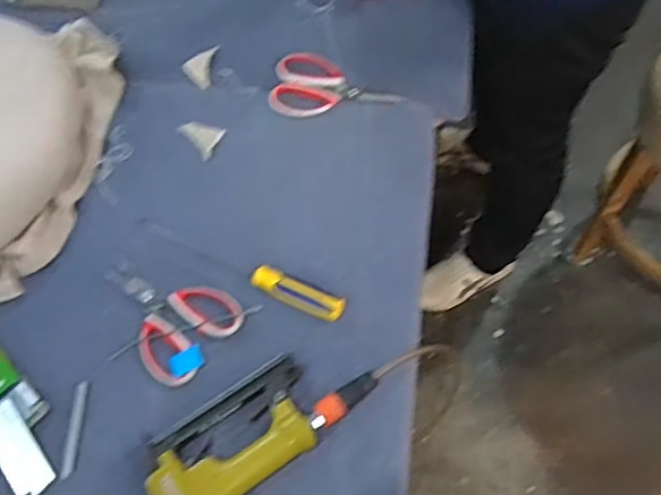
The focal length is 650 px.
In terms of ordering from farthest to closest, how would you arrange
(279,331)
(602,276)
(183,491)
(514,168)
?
(602,276), (514,168), (279,331), (183,491)

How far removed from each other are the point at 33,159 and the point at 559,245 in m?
1.29

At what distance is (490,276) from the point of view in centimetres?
158.4

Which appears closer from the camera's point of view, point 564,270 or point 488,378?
point 488,378

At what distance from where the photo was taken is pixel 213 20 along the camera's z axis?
101.2 cm

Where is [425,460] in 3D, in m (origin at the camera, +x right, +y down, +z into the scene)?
(0.207, 0.464, 1.430)

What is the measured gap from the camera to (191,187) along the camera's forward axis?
0.87m

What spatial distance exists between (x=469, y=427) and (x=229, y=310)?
0.86 meters

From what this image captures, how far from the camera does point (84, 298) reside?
0.79m

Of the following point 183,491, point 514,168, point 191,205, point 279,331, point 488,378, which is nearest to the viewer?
point 183,491

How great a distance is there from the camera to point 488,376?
149.7 centimetres

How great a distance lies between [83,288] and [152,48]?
399 millimetres

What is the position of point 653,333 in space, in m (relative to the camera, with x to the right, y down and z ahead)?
(0.740, 0.197, 1.515)

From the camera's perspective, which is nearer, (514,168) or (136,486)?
(136,486)

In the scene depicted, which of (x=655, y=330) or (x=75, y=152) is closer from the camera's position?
(x=75, y=152)

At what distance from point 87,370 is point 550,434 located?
1.11 metres

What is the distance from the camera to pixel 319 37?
100.7 cm

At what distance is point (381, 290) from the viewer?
0.77 meters

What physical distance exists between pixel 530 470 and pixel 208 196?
96.3 cm

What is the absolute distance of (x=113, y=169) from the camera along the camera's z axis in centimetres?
88.4

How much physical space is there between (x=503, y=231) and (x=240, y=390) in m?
0.88

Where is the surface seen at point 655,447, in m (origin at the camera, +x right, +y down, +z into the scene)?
(0.669, 0.413, 1.361)

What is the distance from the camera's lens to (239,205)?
2.803 ft
